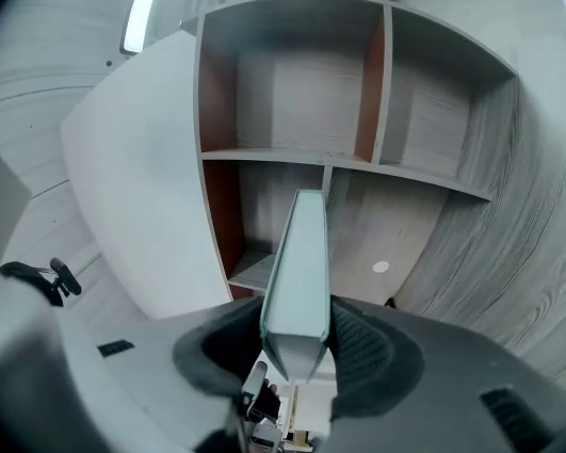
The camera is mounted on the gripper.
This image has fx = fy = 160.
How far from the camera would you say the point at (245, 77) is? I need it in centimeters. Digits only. 26.2
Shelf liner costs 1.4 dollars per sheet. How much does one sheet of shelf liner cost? 1.4 dollars
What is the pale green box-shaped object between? It is between the two fingers of the gripper.
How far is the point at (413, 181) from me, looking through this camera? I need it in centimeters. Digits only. 29.7
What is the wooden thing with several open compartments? It is a shelving unit.
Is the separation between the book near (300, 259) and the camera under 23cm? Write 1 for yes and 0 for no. 1
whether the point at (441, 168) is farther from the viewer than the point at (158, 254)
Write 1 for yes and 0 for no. 0
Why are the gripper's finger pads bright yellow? The gripper's finger pads aren't yellow; they are black.
